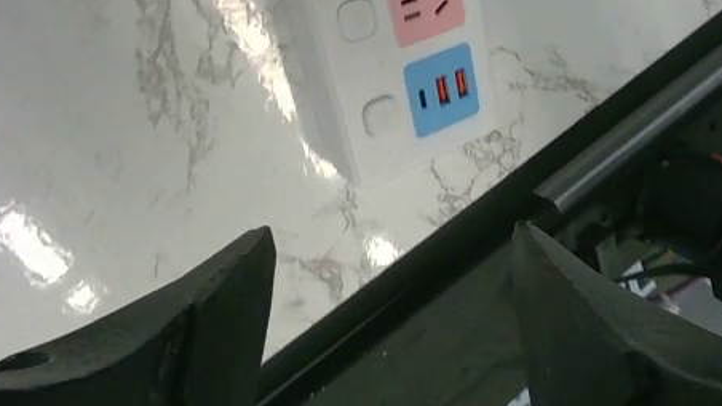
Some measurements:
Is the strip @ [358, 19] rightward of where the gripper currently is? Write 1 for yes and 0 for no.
0
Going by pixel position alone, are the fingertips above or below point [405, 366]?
above
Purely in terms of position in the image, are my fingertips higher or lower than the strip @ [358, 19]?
lower
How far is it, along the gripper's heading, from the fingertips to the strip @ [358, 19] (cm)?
11.8 cm
